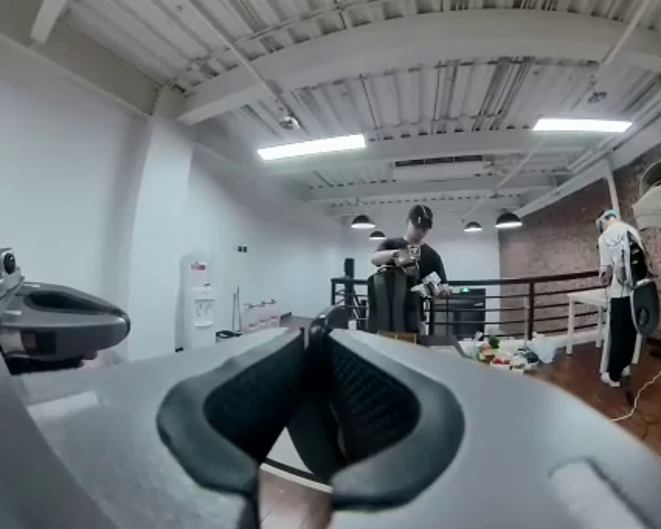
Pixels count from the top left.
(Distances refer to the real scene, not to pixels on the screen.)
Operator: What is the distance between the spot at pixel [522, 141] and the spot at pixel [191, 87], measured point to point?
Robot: 3.99 m
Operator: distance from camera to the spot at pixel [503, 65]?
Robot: 1.35 m
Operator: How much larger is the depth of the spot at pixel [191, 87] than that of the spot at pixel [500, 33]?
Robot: 0.85 m
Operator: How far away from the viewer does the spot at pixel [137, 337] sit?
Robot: 1.72 m
